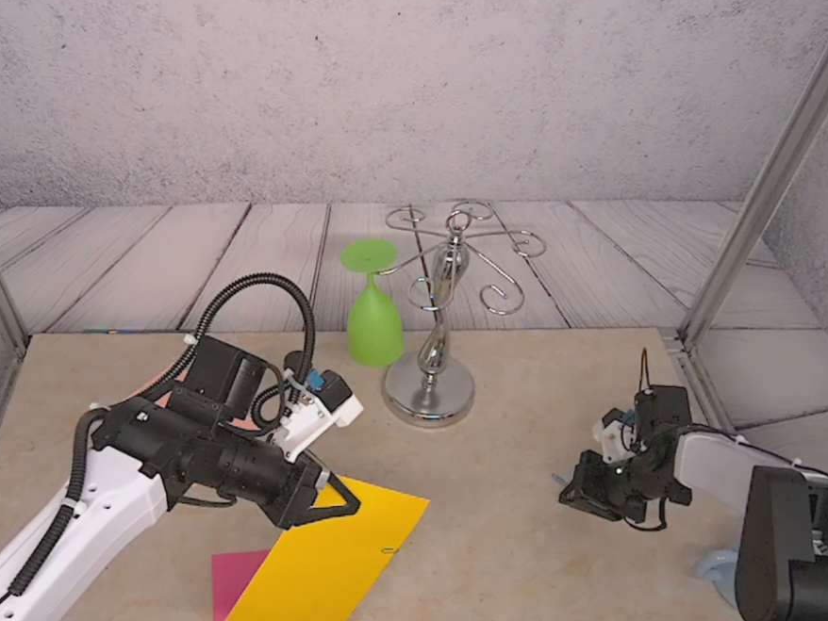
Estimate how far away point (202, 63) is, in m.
0.921
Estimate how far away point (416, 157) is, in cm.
103.1
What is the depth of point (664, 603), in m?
0.923
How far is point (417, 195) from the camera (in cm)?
107.5
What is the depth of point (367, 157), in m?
1.023
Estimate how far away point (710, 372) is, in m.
1.237
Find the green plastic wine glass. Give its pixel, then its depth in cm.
(374, 339), 101.6 cm
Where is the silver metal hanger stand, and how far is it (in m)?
(469, 231), 0.925 m
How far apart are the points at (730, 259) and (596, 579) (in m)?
0.564
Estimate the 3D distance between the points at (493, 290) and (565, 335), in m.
0.403
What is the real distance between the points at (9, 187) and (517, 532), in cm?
88.9
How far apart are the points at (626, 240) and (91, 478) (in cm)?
95.3
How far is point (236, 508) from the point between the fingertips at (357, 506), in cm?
12.8
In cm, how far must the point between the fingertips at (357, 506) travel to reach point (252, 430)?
14.2
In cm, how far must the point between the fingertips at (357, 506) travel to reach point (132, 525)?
26.8
